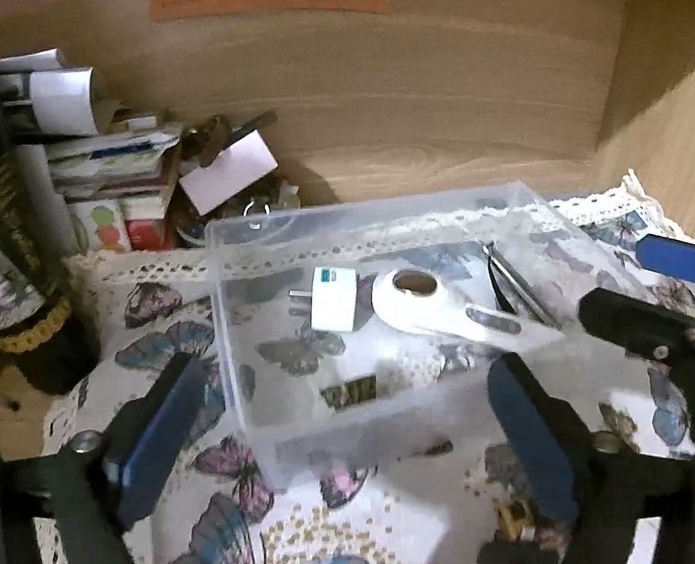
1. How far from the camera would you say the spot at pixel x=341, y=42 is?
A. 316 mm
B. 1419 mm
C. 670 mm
A
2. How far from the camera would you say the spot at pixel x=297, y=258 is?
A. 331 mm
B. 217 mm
A
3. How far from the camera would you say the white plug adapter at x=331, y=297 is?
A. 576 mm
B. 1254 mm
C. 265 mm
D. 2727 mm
C
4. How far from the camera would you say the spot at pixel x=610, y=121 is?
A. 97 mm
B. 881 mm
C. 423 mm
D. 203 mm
C
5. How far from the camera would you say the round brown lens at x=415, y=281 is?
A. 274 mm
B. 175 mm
A
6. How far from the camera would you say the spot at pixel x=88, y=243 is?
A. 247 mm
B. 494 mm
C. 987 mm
A
